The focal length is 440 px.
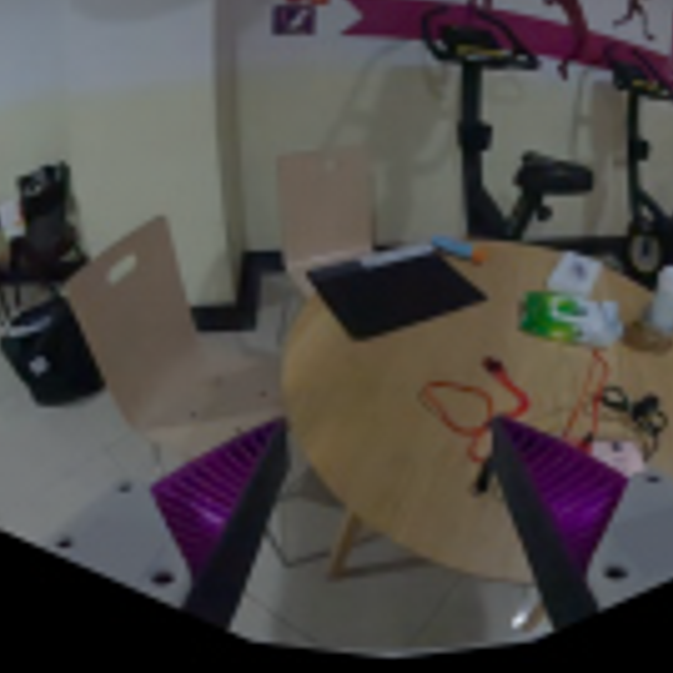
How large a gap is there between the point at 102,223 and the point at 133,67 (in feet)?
2.272

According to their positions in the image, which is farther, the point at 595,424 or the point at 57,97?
the point at 57,97

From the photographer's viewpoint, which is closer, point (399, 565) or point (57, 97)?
point (399, 565)

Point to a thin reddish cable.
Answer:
(474, 404)

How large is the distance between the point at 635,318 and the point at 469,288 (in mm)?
406

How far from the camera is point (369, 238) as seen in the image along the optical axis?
5.991 feet

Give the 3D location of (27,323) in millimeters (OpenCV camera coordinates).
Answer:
(-1298, 18, 1485)

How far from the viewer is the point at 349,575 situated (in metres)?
1.150

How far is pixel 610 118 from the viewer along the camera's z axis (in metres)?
2.069

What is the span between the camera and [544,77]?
1.912 m

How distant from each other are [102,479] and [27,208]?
43.26 inches

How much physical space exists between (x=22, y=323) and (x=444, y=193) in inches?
89.26

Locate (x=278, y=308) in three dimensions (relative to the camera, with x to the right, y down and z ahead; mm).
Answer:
(-289, -132, 2177)

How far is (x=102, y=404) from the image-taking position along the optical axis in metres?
1.625

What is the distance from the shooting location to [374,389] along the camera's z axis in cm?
71.7

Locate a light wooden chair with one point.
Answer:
(133, 313)

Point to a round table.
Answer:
(359, 404)

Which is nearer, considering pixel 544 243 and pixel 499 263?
pixel 499 263

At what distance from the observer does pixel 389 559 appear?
1178mm

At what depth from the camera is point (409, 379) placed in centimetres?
73.5
